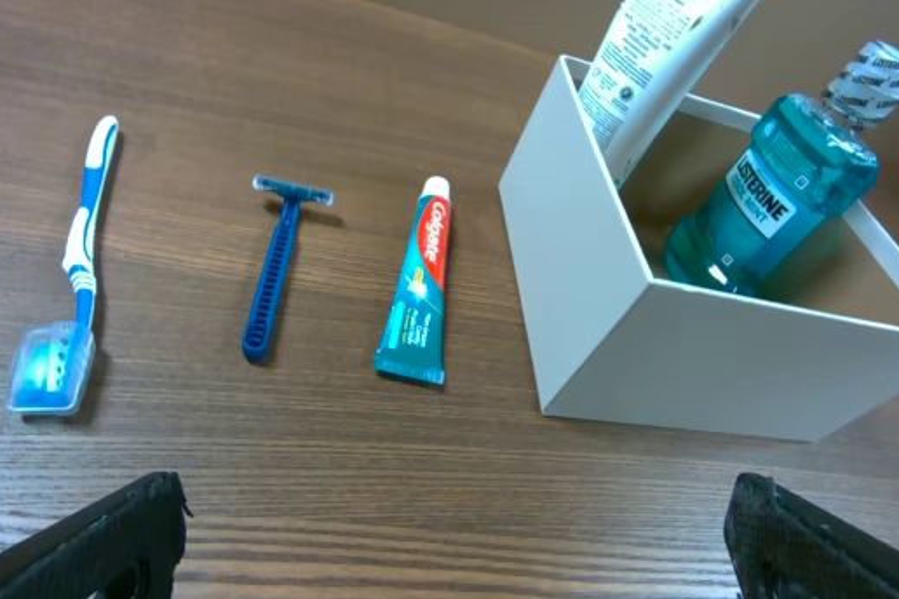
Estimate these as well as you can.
**The box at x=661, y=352 — left of the gripper or not? Write 1 for yes and 0 for no.**
0

**The bottle at x=804, y=171 — left of the gripper or not? Write 1 for yes and 0 for no.**
0

**How far is the box beyond where the jaws currently end, along the gripper axis in metres?**
0.143

**What distance separates the bottle at x=804, y=171 from the camera in metres?**
0.307

